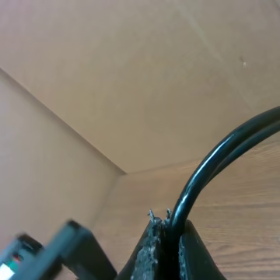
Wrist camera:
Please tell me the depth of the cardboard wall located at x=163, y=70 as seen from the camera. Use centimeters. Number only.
57.2
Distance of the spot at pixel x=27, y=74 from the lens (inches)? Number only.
33.7
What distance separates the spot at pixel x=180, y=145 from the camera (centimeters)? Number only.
76.2
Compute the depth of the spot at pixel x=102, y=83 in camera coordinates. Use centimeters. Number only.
71.0
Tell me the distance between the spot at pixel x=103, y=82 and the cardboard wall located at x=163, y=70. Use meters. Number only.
0.202
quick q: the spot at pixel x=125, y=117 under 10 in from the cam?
No.
